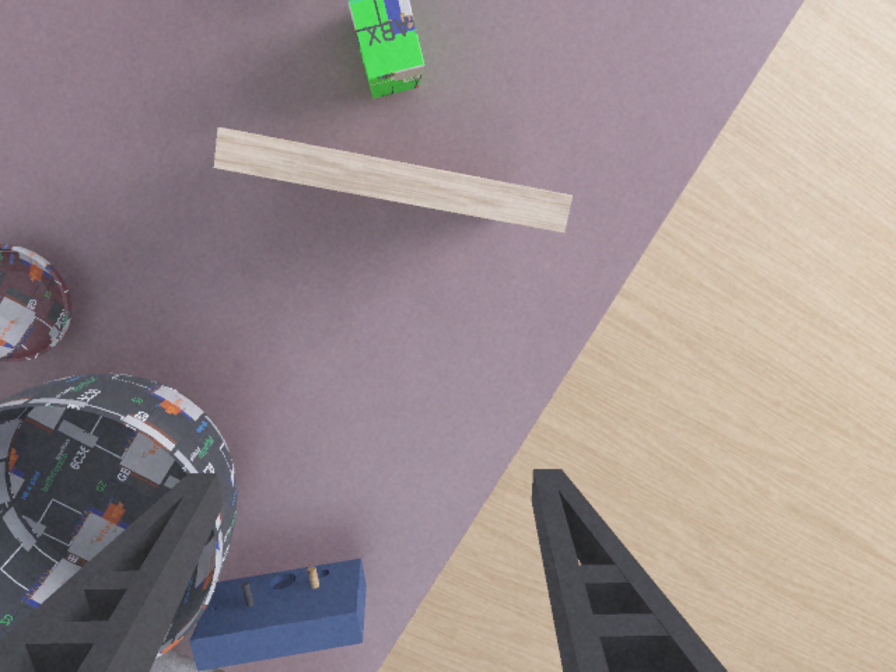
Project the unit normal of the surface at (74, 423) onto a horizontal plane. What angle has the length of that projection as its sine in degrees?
0°
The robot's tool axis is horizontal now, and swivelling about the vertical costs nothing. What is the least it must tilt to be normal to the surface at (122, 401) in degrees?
2°
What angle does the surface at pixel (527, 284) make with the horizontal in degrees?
0°
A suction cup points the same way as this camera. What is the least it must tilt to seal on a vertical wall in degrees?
75°
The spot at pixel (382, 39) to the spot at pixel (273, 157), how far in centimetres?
12 cm
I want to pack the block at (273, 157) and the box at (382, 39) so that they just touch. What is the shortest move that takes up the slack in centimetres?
5 cm
